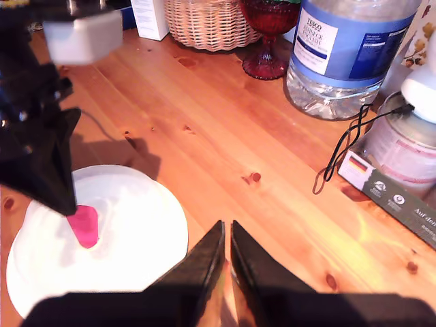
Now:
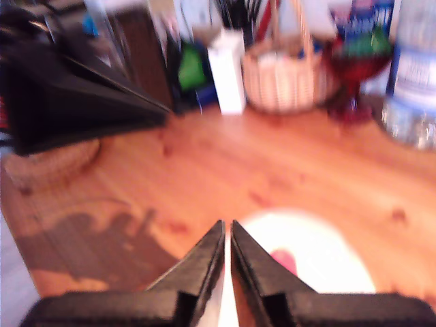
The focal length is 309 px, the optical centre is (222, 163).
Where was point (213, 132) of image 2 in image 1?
[122, 56]
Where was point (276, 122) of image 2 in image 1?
[190, 59]
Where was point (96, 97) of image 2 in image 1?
moved
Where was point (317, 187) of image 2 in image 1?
[196, 135]
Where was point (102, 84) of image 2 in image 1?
moved
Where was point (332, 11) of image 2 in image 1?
out of view
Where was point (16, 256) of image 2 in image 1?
out of view
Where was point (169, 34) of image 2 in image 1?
out of view
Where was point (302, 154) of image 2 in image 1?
[199, 99]
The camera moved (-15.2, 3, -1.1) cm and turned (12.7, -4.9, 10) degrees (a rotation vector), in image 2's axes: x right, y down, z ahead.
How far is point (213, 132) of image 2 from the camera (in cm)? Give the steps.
Match in image 1: (122, 56)
Lens distortion: small
Corrected for the turn = (122, 56) rotated by (-12.7, 4.9, -10) degrees = (144, 145)
Shift in x = 144 - 213 = -69 px
Pixels from centre = 144 - 222 = -78 px
Depth = (focal length × move right - pixels from centre × move ahead) / shift = (309 × (-15.2) - (-78) × (-1.1)) / (-69) = (-4696.8 - 85.8) / (-69) = -4782.6 / (-69) = 69.3 cm
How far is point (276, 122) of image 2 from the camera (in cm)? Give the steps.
Match in image 1: (190, 59)
Lens distortion: small
Corrected for the turn = (190, 59) rotated by (-12.7, 4.9, -10) degrees = (207, 136)
Shift in x = 207 - 276 = -69 px
Pixels from centre = 207 - 222 = -15 px
Depth = (focal length × move right - pixels from centre × move ahead) / shift = (309 × (-15.2) - (-15) × (-1.1)) / (-69) = (-4696.8 - 16.5) / (-69) = -4713.3 / (-69) = 68.3 cm
